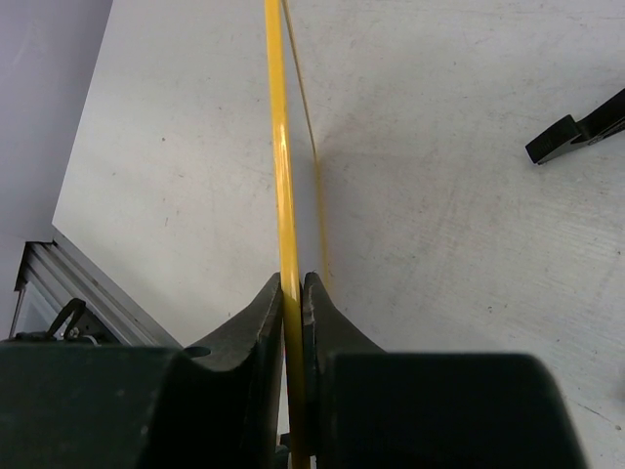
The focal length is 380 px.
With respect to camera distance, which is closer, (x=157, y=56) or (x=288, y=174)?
(x=288, y=174)

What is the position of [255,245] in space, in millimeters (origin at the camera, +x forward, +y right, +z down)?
(382, -57, 5)

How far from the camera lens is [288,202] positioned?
12.6 cm

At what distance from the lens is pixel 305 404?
0.10m

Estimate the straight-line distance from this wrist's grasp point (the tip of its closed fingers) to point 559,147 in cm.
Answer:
17.5

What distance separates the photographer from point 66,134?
2.192ft

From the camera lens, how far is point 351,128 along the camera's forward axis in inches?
13.08

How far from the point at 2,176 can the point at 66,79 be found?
0.630 ft

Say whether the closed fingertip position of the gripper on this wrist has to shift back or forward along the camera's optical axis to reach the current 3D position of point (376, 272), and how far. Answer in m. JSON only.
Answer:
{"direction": "forward", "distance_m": 0.156}

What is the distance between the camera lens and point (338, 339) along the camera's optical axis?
0.09 m

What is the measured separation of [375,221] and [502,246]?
96 mm

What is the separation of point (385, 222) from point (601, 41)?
0.18m

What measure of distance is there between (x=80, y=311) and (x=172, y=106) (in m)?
0.32

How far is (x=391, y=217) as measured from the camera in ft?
0.99

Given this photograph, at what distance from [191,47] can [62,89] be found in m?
0.32

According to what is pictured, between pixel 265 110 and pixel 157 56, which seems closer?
pixel 265 110

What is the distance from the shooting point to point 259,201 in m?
0.39

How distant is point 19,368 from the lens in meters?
0.03

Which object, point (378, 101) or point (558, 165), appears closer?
point (558, 165)

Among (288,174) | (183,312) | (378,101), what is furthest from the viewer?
(183,312)

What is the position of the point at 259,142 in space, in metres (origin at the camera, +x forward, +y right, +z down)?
(0.393, -0.055, -0.101)

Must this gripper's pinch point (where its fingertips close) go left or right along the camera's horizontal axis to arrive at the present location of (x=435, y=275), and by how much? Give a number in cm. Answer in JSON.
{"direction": "right", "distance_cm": 9.6}

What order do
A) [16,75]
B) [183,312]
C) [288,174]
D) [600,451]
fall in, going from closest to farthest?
1. [288,174]
2. [600,451]
3. [183,312]
4. [16,75]

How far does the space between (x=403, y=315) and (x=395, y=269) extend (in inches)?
1.40

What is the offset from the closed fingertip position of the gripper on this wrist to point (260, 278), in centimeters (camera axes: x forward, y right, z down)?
(22.5, -4.5, 2.1)

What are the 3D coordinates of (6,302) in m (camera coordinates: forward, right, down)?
(0.688, -0.558, 0.113)

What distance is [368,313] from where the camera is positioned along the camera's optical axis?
12.04 inches
